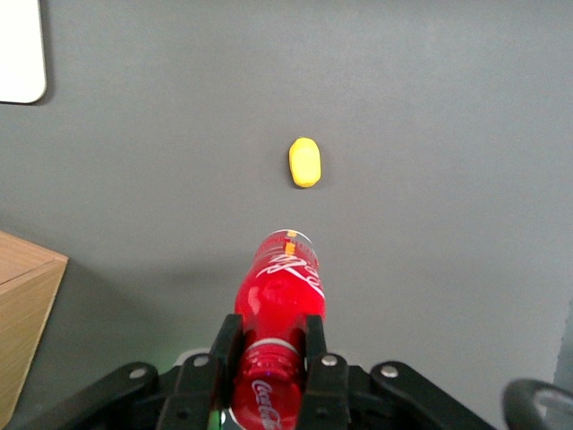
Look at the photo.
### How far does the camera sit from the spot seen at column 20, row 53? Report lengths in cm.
54.1 cm

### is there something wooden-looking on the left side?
Yes, a wood-coloured block or box edge shows at the left.

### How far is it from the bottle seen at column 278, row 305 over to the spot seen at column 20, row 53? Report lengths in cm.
64.0 cm

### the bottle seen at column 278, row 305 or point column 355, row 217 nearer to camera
the bottle seen at column 278, row 305

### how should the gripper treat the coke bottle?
Grip firmly without crushing it.

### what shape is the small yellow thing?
It's a rounded, elongated oval.

